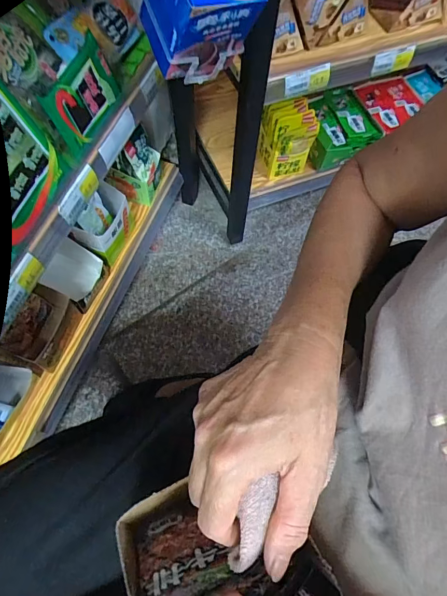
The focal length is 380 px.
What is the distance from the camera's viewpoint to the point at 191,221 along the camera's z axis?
0.942 metres

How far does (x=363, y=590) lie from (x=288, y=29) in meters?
0.678

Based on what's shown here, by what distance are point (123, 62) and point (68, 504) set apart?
22.66 inches

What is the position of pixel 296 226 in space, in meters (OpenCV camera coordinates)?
(0.180, -0.176, 0.939)

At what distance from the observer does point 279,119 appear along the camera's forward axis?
743 mm

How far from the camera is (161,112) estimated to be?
2.985 ft

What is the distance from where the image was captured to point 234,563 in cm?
21.3

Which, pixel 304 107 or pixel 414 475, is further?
pixel 304 107

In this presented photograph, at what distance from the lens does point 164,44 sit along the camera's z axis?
432 millimetres

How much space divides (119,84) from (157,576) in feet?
1.905

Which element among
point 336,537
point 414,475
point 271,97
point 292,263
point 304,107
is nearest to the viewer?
point 414,475

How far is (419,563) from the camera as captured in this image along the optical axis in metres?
0.205

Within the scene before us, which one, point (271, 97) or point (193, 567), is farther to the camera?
point (271, 97)

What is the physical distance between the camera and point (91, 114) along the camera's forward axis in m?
0.496

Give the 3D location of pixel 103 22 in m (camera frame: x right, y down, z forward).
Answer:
(-0.168, -0.387, 0.535)

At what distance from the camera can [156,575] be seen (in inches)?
9.94

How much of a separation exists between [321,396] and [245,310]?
24.62 inches

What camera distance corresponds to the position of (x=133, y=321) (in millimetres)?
828

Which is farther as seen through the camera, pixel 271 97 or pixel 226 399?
pixel 271 97

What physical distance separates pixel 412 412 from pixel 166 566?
0.193 metres

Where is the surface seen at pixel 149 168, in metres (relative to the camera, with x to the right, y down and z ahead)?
(-0.150, -0.261, 0.767)

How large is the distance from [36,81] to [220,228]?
52.4 cm

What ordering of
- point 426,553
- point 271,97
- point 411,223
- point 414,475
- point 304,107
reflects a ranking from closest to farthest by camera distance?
point 426,553 < point 414,475 < point 411,223 < point 271,97 < point 304,107
